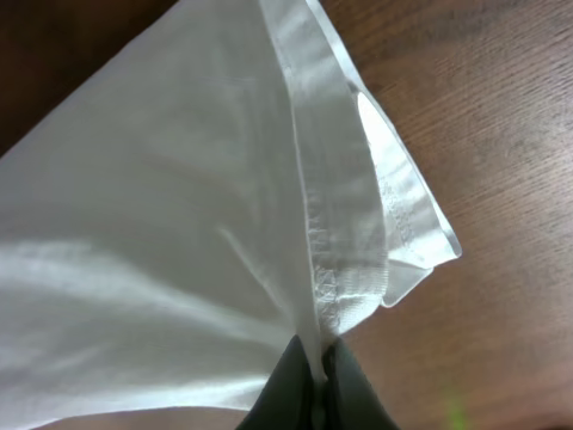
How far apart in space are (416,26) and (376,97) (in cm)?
3.1

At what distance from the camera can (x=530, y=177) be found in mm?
173

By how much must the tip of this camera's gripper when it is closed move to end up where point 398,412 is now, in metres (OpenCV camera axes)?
(0.077, 0.114, 0.190)

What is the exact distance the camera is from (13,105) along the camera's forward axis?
0.609 ft

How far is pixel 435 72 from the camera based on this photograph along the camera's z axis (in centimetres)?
15.4

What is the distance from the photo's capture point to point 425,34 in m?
0.147

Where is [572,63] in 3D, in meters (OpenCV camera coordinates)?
(0.114, -0.061, 0.145)

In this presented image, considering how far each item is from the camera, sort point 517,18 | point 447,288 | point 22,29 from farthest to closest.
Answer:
point 447,288
point 22,29
point 517,18

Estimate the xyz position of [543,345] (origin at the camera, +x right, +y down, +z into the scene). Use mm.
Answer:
(163, 83, 232)

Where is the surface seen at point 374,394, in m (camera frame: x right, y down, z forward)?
(0.015, 0.030, 0.064)

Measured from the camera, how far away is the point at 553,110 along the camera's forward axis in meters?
0.155

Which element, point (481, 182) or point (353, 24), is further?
point (481, 182)

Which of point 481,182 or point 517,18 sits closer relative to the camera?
point 517,18

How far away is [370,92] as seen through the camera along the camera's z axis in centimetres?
16.2

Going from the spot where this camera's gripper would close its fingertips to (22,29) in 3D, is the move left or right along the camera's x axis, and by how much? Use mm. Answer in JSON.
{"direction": "left", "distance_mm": 115}

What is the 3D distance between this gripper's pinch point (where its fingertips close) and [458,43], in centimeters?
13.0

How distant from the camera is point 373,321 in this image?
0.236 metres

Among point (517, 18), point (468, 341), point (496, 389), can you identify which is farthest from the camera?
point (496, 389)

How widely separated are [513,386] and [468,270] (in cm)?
11.6

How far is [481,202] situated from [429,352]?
115mm

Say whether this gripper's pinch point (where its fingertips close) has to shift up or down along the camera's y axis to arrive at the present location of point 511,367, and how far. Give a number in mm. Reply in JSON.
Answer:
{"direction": "down", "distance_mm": 67}

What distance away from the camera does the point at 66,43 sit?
0.548 feet

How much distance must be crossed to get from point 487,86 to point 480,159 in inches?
1.31

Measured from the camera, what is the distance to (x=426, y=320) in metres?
0.230
